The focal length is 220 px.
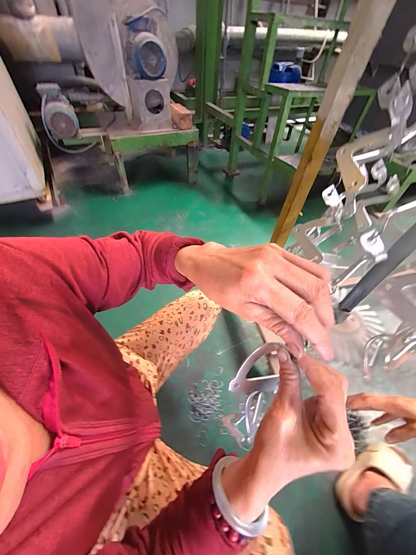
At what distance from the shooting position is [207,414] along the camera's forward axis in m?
0.702

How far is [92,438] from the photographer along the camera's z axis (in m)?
0.224

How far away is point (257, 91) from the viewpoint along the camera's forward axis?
1254 millimetres

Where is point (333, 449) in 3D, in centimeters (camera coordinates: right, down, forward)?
(9.3, 12.7, 16.0)

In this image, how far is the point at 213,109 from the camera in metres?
1.706

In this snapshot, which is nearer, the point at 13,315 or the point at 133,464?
the point at 13,315

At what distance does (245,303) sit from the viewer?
0.585 feet

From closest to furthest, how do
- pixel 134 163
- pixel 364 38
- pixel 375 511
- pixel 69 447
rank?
pixel 69 447 < pixel 364 38 < pixel 375 511 < pixel 134 163

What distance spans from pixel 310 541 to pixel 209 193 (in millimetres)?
1775

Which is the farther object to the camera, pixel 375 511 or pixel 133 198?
pixel 133 198

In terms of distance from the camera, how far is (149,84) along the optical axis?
119.4 cm

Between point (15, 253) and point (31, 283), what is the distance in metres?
0.031

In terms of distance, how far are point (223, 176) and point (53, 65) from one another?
52.71 inches

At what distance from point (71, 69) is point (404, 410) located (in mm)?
2319

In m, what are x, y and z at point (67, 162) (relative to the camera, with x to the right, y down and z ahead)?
(-1.130, -0.926, 1.737)

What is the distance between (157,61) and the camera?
1074 mm

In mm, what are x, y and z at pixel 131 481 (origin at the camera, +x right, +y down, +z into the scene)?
(-139, 371, 393)

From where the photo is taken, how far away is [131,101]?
1.302 m

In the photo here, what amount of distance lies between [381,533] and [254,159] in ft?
6.921

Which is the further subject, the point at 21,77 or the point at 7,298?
the point at 21,77

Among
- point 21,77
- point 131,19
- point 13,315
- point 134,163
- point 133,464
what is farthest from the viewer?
point 134,163

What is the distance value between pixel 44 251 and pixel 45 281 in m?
0.038

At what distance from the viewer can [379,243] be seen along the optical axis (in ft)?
0.853
